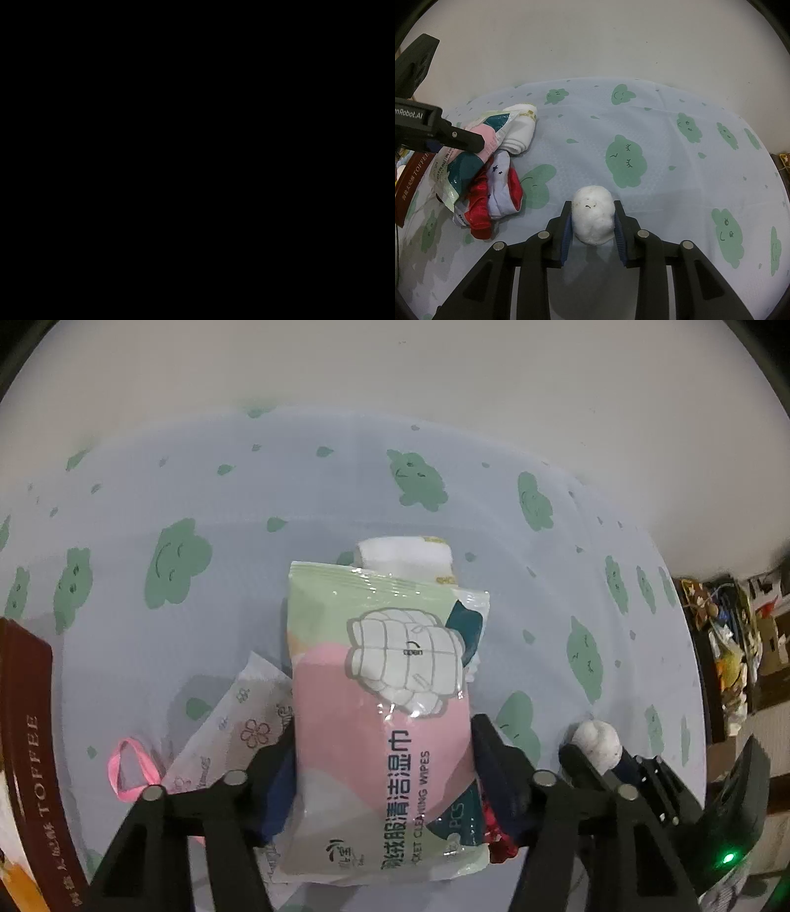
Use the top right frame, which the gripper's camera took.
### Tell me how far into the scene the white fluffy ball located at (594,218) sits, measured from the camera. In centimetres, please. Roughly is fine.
Maybe 9 centimetres.

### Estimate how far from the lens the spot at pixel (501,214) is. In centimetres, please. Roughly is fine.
I'd say 11 centimetres.

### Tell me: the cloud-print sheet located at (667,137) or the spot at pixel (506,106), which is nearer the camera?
It looks like the cloud-print sheet located at (667,137) is nearer.

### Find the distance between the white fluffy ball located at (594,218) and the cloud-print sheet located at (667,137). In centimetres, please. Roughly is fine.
14 centimetres or so.

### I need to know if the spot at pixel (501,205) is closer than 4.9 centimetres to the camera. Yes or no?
No

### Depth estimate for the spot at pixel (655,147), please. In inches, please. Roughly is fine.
Around 7 inches.

